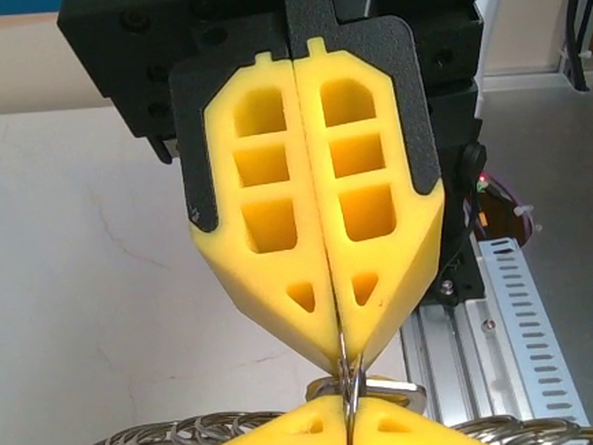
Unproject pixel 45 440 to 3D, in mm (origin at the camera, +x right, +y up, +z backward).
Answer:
(-193, -169, -429)

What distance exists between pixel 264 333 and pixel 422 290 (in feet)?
1.236

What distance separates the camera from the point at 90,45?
127 mm

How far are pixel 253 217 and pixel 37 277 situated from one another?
0.517 meters

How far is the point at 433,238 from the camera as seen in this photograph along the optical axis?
0.105 metres

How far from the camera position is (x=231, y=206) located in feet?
0.348

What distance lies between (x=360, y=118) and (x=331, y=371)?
53 millimetres

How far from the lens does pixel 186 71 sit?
4.53 inches

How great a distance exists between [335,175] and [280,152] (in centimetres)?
1.2

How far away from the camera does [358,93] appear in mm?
110

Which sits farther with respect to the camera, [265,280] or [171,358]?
[171,358]

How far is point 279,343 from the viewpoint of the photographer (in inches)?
18.39

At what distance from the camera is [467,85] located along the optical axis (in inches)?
6.07

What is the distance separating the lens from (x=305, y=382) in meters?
0.436

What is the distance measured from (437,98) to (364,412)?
10.0cm

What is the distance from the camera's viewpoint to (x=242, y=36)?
11.8cm

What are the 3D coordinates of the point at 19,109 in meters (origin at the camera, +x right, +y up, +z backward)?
(-0.407, 0.166, -0.828)

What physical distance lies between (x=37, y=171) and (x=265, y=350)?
40.7 cm

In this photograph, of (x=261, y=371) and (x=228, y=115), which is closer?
(x=228, y=115)

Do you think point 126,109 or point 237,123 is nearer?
point 237,123

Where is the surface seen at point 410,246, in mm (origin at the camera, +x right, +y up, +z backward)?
(22, -5, -100)

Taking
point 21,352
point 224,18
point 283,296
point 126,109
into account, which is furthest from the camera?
point 21,352

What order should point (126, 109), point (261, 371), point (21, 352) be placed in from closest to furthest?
point (126, 109)
point (261, 371)
point (21, 352)
